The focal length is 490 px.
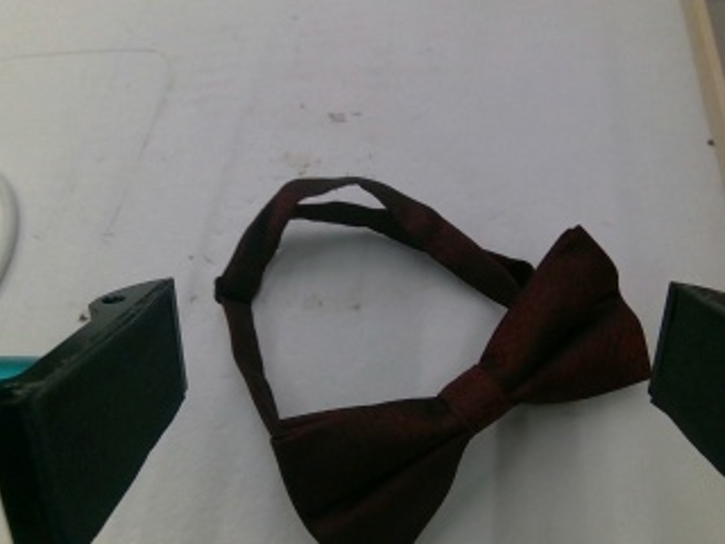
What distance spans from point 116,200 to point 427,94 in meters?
0.16

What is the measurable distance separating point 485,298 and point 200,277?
0.393 feet

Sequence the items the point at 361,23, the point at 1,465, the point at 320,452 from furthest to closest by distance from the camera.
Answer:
the point at 361,23
the point at 320,452
the point at 1,465

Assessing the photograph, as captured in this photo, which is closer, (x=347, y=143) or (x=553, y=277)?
(x=553, y=277)

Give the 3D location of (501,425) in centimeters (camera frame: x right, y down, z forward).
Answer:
(4.7, 5.2, 16.6)

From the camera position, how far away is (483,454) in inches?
6.41

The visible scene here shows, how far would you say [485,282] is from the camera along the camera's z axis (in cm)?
18.1

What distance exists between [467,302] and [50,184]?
21.8 centimetres

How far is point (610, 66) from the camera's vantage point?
0.741 ft

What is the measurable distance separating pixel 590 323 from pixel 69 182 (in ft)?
0.82

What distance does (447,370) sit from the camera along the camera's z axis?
0.582 feet

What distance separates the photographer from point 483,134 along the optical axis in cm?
22.1

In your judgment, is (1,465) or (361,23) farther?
(361,23)

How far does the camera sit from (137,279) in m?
0.22

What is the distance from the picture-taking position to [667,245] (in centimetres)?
18.4

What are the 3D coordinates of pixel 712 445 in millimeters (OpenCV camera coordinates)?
(58, 29, 80)

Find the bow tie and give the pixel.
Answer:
(476, 384)

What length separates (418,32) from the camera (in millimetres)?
257

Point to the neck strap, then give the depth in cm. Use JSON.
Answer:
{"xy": [340, 214], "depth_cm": 20.3}
